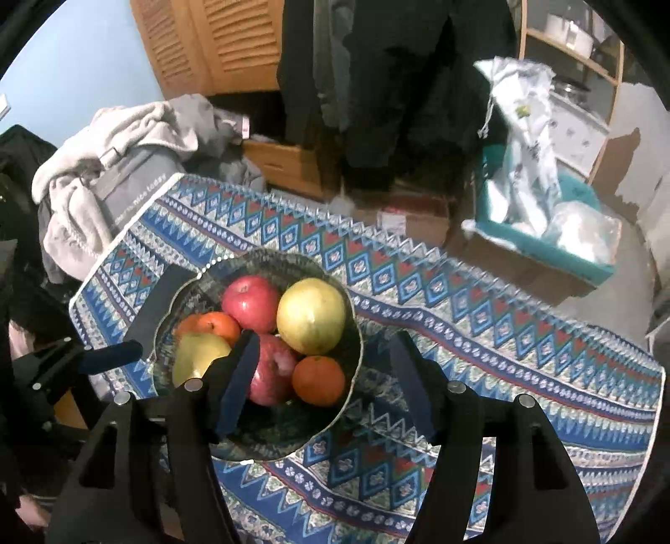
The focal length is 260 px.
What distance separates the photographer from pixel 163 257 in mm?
389

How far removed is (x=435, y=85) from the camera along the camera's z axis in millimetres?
390

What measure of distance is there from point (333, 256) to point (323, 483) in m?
0.266

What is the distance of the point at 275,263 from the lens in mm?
313

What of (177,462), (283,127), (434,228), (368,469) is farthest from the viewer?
(283,127)

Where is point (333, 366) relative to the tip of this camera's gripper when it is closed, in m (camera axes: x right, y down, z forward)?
(0.007, 0.045, 0.081)

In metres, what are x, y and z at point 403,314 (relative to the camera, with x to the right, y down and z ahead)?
(0.086, 0.047, 0.268)

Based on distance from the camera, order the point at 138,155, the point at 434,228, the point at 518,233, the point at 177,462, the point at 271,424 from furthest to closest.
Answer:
the point at 434,228
the point at 138,155
the point at 518,233
the point at 271,424
the point at 177,462

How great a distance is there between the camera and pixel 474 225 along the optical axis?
0.405 m

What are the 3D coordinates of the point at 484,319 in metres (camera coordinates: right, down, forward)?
(0.185, 0.056, 0.253)

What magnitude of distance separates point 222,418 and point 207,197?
1.433 feet

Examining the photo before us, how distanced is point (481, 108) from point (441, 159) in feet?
0.567

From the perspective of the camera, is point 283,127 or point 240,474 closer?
point 240,474

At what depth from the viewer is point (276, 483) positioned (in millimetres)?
195

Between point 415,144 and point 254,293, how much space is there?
1.579 feet

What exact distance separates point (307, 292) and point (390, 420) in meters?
0.146

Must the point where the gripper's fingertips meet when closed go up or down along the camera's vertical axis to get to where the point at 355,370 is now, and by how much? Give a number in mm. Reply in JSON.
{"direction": "down", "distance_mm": 50}

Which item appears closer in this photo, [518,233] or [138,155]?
[518,233]

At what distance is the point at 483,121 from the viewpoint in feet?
1.094

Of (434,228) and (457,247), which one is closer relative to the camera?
(457,247)

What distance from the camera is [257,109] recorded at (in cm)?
84.0

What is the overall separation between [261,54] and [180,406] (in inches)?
29.96

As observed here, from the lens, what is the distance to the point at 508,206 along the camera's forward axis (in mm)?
409

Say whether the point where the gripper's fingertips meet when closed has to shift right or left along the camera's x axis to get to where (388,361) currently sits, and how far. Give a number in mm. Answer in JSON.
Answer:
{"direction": "right", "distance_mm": 63}

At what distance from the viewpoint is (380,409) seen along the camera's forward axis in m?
0.212

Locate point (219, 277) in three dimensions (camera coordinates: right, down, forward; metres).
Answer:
(-0.143, 0.009, 0.333)

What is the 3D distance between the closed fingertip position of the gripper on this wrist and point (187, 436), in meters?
0.087
